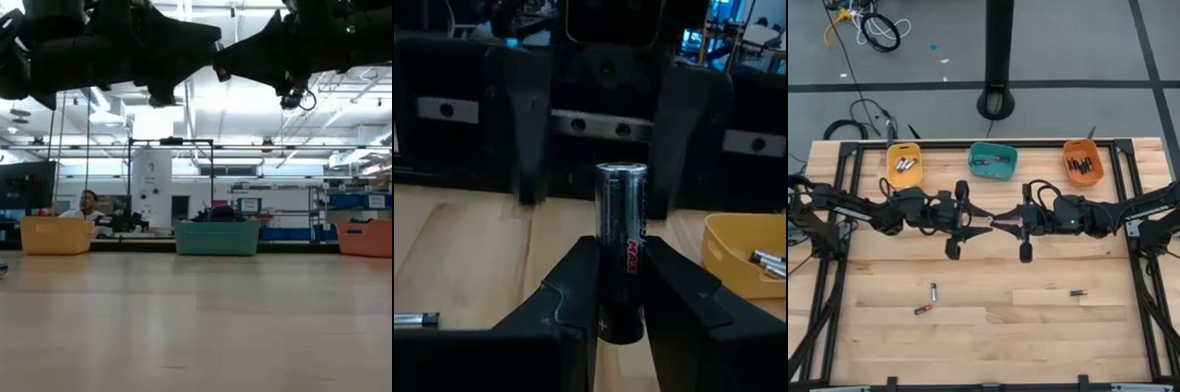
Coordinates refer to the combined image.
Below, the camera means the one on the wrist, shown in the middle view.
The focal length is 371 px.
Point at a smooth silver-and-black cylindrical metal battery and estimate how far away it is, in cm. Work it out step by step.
Pixel: (622, 228)
Edge pixels: (617, 343), (621, 163)
Size in the image = √((621 - 617)² + (343 - 163)²) = 180 px
Physical size ≈ 5.0 cm
Distance = focal length × physical size / size in the image = 371 × 5.0 / 180 = 10.3 cm
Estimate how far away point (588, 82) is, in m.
0.17
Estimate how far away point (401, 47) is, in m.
0.15
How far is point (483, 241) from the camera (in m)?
0.47
